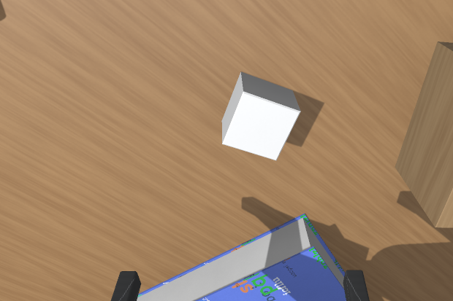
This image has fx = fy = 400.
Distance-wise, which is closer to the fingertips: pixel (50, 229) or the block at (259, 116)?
The block at (259, 116) is closer.

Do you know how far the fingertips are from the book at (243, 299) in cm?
I'd put it at 8.0 cm.

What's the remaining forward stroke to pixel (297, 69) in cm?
That'd be 7.7 cm.

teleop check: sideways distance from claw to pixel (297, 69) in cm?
That's 2.2 cm to the right.

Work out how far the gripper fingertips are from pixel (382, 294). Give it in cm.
About 15.6 cm.

